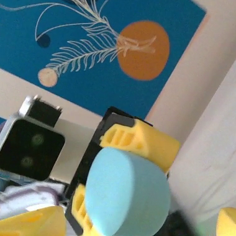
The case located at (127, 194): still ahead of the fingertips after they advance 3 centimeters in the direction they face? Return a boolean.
false

